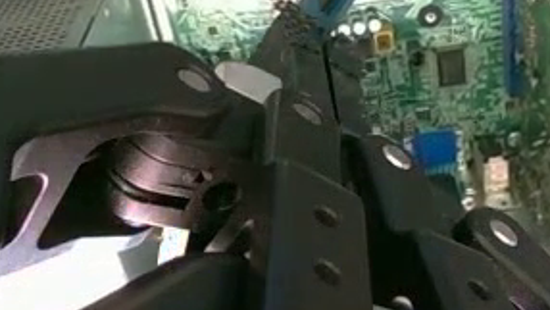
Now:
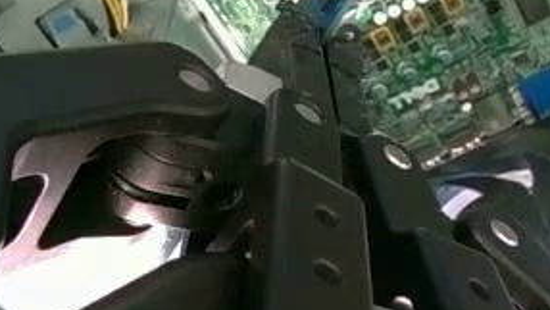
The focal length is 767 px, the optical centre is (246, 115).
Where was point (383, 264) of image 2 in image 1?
on the gripper
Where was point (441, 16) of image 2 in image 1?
[368, 52]
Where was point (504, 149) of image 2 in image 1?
hidden
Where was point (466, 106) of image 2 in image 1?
hidden
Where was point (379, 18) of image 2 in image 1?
hidden
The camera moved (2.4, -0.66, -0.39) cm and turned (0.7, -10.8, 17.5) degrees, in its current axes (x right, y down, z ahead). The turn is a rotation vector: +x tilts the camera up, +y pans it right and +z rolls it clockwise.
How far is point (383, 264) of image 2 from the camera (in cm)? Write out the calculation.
In image 1: it moves with the camera, so can't triangulate
Estimated depth ≈ 10.3 cm
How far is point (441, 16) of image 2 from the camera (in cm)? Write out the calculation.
In image 1: (368, 52)
Lens distortion: small
Without the rotation = (368, 52) rotated by (-0.7, 10.8, -17.5) degrees = (495, 1)
Disparity in x = 495 − 441 = 54 px
Pixels from centre = 495 − 246 = 249 px
Depth = (focal length × move right − pixels from centre × move ahead) / disparity = (767 × 2.4 − 249 × (-0.39)) / 54 = (1840.8 − (-97.11)) / 54 = 1937.91 / 54 = 35.9 cm
